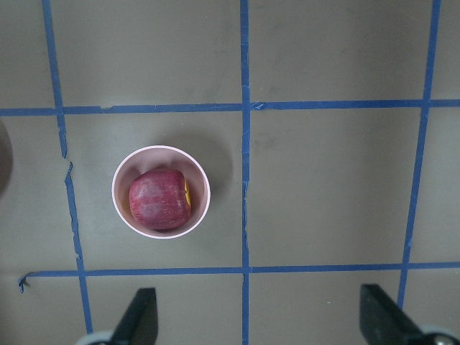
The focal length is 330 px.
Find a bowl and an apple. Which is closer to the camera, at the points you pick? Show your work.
Bowl: at (147, 158), depth ≈ 43.6 cm
Apple: at (160, 206), depth ≈ 38.9 cm
Comparison: 38.9 < 43.6
Closer: apple
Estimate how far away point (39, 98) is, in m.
0.430
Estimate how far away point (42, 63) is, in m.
0.419
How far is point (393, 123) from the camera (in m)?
0.439
